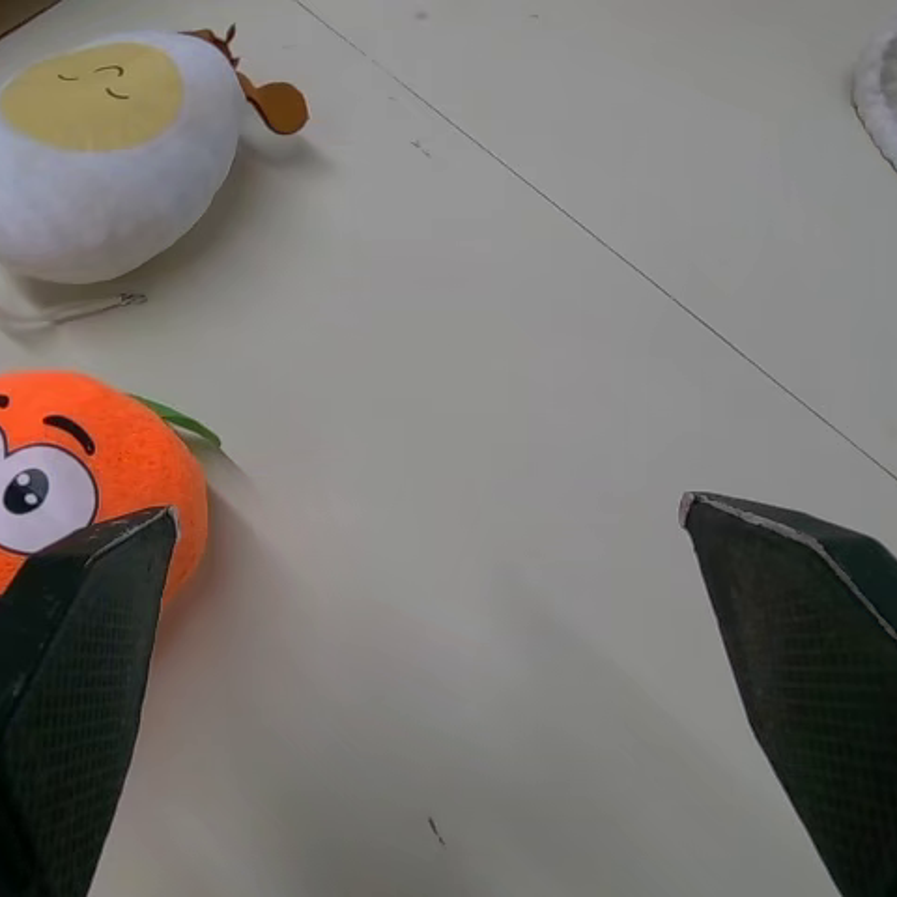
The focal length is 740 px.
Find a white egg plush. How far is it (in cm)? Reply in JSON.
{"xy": [99, 154], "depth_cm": 20.0}
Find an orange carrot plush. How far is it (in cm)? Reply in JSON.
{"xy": [32, 456], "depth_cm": 14.5}
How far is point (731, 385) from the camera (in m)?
0.238
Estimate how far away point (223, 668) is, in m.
0.165
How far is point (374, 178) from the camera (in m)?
0.257
